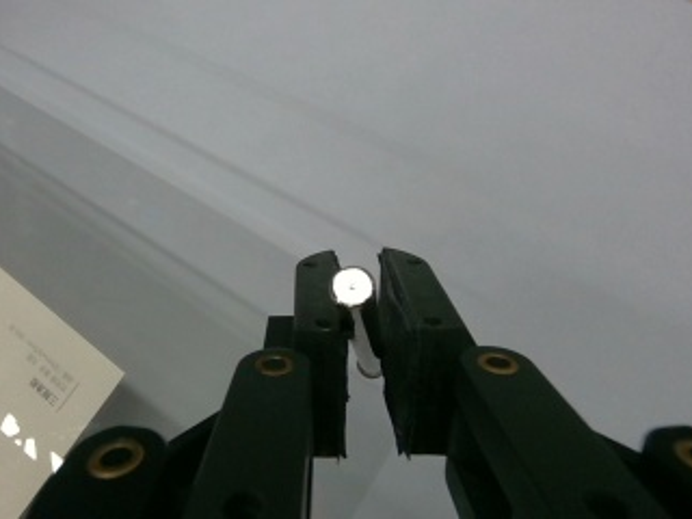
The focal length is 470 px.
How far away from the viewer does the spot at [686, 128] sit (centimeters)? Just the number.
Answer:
22.4
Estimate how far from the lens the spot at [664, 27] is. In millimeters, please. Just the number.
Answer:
253
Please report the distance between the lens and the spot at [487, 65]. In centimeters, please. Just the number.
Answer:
24.2
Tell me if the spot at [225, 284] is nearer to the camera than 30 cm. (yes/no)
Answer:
Yes
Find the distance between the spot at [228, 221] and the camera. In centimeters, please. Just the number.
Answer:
20.4
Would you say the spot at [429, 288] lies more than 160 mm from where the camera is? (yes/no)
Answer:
No
